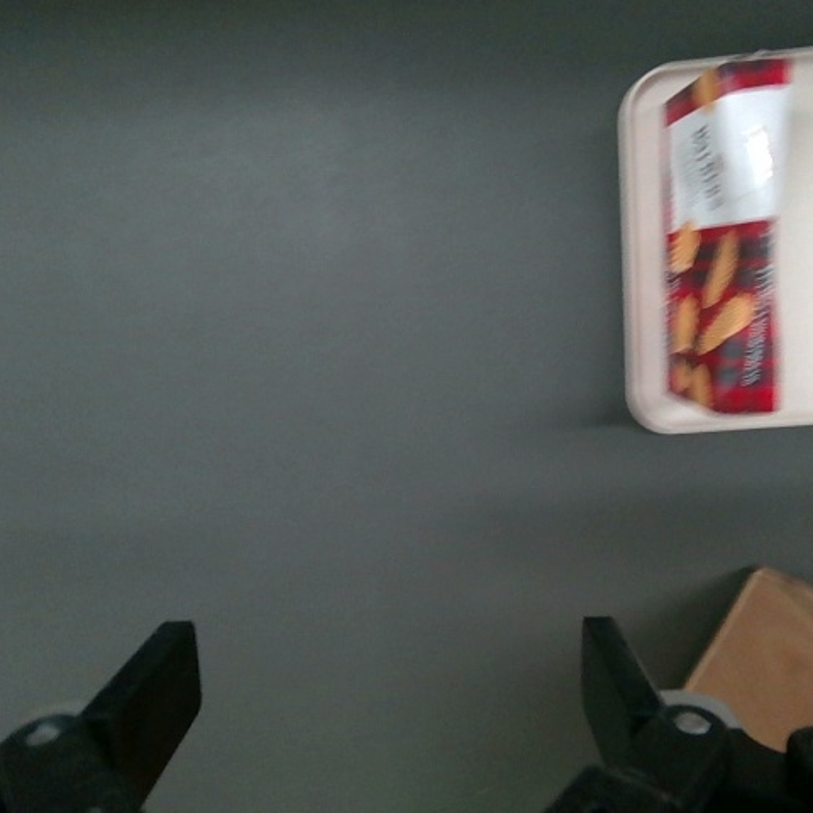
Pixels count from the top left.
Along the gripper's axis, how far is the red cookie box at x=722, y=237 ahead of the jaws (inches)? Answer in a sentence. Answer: The red cookie box at x=722, y=237 is 10.6 inches ahead.
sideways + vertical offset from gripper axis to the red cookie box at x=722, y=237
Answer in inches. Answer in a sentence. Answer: The gripper should go 7.7 inches to the right and 4.7 inches up.
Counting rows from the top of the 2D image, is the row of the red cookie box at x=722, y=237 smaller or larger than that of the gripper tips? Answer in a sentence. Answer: The row number is smaller for the red cookie box at x=722, y=237.
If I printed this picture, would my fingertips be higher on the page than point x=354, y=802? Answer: Yes.
